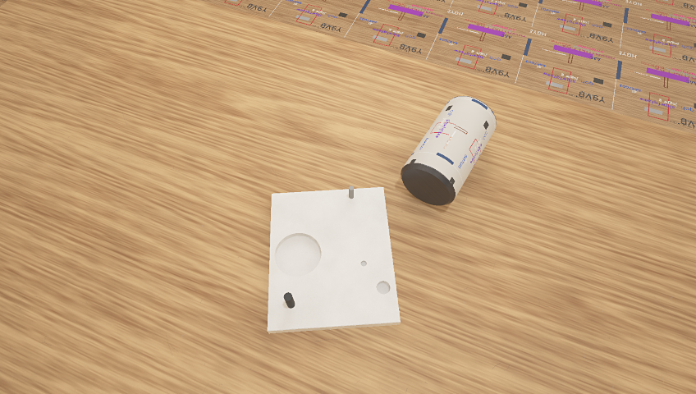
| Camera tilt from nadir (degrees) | 31° |
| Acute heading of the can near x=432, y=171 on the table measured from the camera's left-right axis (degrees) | 58° |
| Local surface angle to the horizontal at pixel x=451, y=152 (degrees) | 14° |
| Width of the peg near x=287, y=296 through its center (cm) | 0.8 cm |
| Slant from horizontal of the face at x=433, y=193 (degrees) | 90° |
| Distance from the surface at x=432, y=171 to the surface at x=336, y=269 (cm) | 14.2 cm |
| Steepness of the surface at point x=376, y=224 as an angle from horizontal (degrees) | 0° |
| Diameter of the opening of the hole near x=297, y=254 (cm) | 5.0 cm |
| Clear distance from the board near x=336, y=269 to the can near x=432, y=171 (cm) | 2.3 cm |
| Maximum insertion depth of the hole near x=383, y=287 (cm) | 0.6 cm |
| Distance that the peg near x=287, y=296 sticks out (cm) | 2.5 cm |
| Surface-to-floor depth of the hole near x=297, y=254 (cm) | 0.7 cm |
